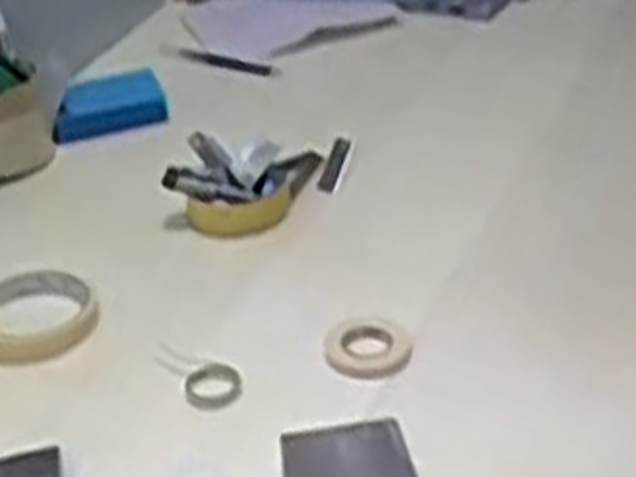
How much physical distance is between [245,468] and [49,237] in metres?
0.288

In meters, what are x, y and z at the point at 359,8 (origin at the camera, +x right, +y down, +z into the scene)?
(0.039, -0.216, 1.299)

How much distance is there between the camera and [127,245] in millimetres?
997

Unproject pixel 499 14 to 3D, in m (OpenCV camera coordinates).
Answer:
(0.159, -0.197, 1.215)

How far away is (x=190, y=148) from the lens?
105.0cm

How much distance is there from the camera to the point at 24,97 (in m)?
1.126

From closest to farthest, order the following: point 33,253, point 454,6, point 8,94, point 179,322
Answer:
point 179,322, point 33,253, point 8,94, point 454,6

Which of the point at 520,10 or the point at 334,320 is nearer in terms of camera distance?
the point at 334,320

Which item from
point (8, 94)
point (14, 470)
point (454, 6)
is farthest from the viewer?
point (454, 6)

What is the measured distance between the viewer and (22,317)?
96.2cm

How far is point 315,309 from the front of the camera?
913 millimetres

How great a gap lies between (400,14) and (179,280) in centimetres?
42.6

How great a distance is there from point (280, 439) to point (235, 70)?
18.14 inches

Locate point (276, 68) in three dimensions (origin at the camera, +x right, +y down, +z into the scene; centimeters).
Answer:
(-3.7, -15.0, 122.0)

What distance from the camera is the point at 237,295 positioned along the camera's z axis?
926 mm

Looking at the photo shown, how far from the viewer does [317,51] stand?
1209 mm

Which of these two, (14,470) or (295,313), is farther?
(295,313)

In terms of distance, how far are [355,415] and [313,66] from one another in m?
0.482

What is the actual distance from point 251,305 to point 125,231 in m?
0.142

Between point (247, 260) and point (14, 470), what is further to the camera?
point (247, 260)

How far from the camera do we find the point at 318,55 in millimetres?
1214

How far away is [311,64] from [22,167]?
0.270 metres

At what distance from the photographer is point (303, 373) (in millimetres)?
873
